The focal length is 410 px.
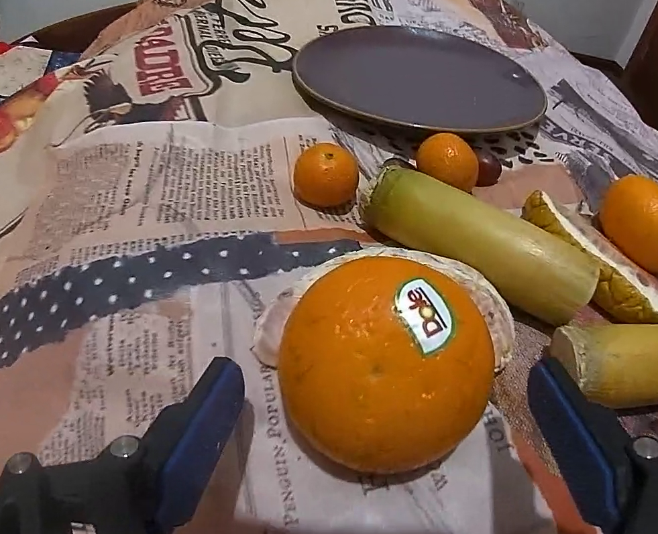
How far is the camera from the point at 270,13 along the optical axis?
0.391 metres

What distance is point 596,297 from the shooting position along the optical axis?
0.546 feet

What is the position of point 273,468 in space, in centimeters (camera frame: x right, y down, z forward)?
(-2.0, 6.7, 12.5)

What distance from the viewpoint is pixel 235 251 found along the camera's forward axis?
0.178 m

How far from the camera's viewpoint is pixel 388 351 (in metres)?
0.096

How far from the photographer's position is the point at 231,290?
166 millimetres

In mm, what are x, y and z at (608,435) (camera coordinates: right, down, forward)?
(57, 36, 66)

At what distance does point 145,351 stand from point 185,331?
0.71 inches

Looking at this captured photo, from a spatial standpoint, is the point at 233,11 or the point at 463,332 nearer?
the point at 463,332

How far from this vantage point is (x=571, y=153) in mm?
252

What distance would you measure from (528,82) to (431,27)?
18.9 centimetres

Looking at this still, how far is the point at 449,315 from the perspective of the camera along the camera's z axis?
0.339 feet

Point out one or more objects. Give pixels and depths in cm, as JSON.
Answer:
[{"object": "purple plate", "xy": [420, 79], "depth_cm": 29.8}]

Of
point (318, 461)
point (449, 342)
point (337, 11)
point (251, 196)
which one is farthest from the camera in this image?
point (337, 11)

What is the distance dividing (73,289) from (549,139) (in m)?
0.315

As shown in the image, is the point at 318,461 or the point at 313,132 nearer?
the point at 318,461

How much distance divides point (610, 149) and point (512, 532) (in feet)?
0.955

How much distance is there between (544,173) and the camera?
0.237m
